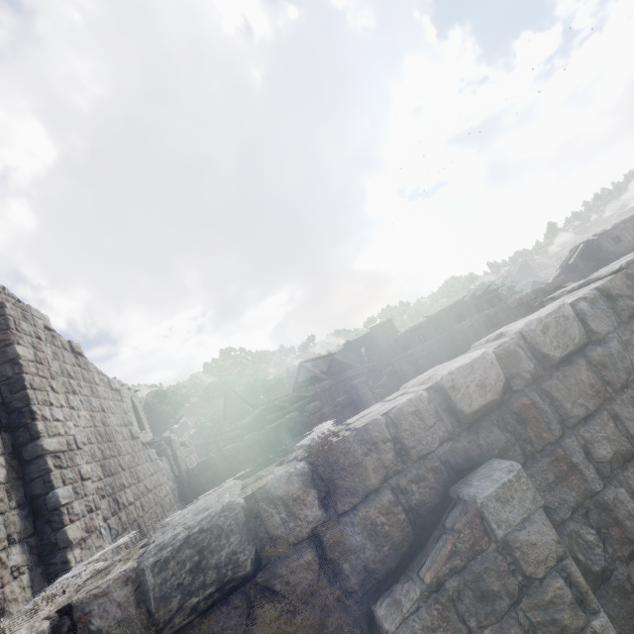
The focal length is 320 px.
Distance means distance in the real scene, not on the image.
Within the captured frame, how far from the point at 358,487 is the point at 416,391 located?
90 centimetres

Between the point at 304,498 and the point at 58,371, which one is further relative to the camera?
the point at 58,371

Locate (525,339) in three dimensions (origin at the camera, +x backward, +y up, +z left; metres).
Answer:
(-2.95, -0.21, -1.94)

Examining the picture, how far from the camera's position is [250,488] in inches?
91.0

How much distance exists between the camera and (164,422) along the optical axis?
63531 millimetres

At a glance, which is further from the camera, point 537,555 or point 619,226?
point 619,226

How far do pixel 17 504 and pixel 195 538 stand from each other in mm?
5731

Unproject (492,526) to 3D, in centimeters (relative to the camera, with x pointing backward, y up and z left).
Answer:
(-204, -135, -113)

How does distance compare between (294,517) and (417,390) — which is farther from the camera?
(417,390)

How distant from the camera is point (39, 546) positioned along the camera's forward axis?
17.7ft

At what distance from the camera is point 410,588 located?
6.36ft

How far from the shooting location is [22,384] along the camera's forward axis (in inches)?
242

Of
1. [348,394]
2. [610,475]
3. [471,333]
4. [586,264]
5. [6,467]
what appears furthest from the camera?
[586,264]

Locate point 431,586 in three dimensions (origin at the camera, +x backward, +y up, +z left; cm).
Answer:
(-188, -160, -68)

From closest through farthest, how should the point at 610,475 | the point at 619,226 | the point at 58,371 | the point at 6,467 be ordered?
the point at 610,475 < the point at 6,467 < the point at 58,371 < the point at 619,226

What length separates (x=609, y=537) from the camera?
98.3 inches

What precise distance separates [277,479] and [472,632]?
1418mm

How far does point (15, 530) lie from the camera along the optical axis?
509 cm

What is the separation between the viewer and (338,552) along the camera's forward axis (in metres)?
2.12

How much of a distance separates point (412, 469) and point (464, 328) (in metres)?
22.0

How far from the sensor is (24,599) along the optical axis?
476cm

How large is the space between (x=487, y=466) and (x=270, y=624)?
1.79m

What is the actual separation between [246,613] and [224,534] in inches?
18.9
